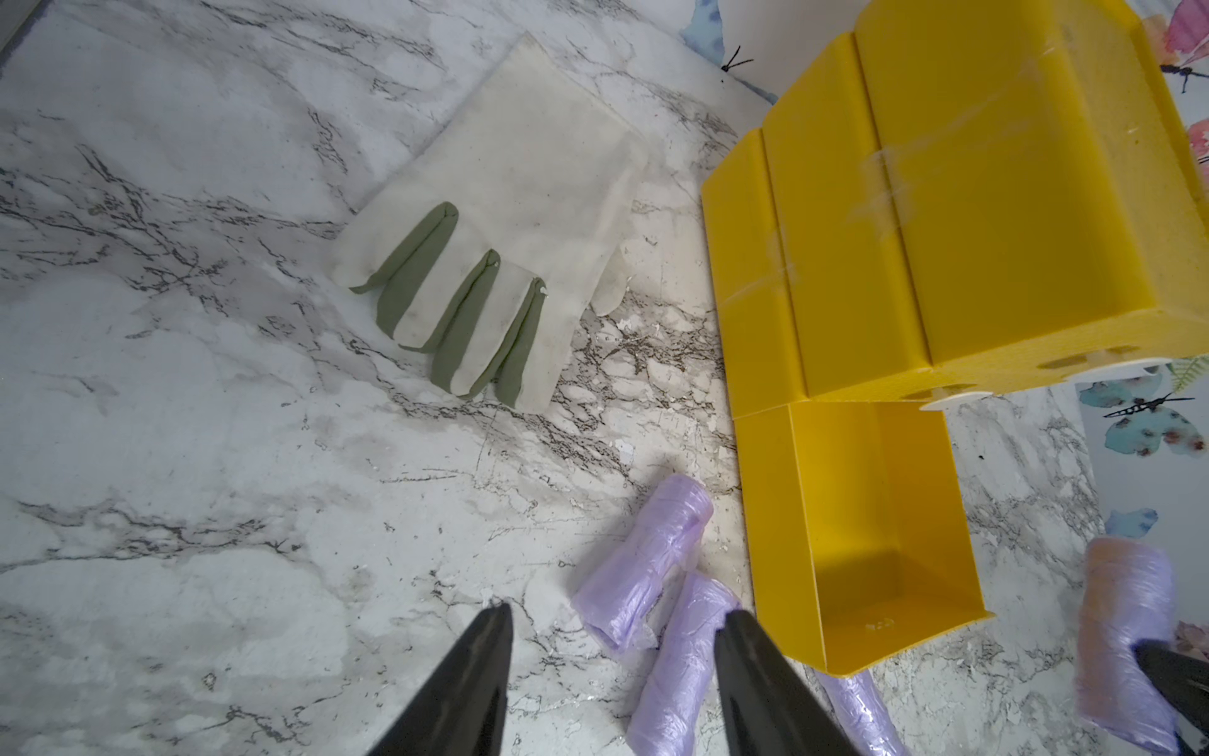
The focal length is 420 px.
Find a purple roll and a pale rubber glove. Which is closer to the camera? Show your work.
Purple roll: at (661, 722), depth: about 24.0 cm
Pale rubber glove: at (485, 240), depth: about 27.8 cm
Compare the depths: 24.0 < 27.8
Answer: purple roll
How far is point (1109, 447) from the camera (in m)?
0.62
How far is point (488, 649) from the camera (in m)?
0.08
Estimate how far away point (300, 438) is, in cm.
22.1
